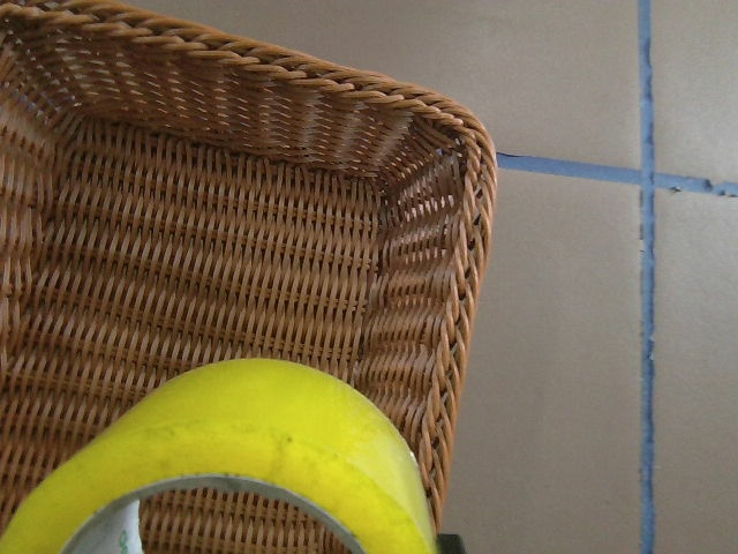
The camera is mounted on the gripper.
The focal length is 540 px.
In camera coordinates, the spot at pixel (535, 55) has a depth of 13.3 inches.
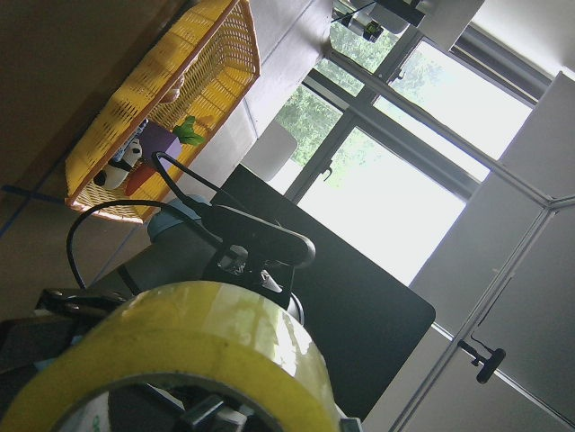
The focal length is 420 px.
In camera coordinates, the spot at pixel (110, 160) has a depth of 24.7 inches.
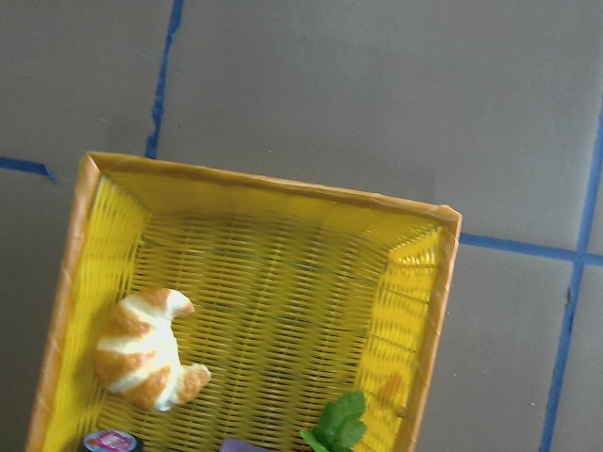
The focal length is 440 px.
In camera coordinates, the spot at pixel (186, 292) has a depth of 14.9 inches.
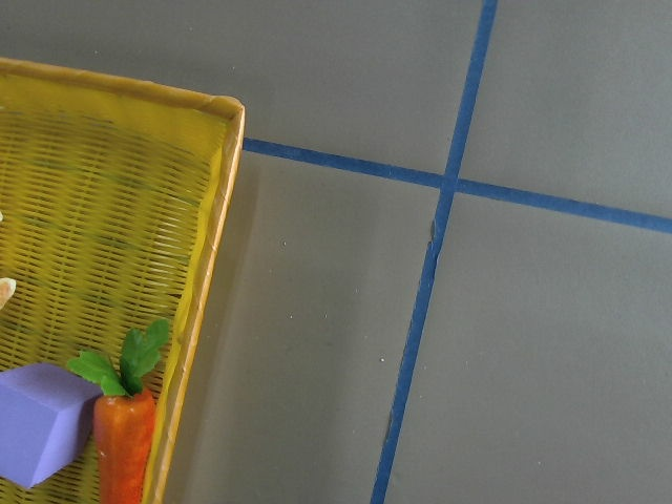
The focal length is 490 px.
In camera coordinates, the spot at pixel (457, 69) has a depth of 14.0 inches.
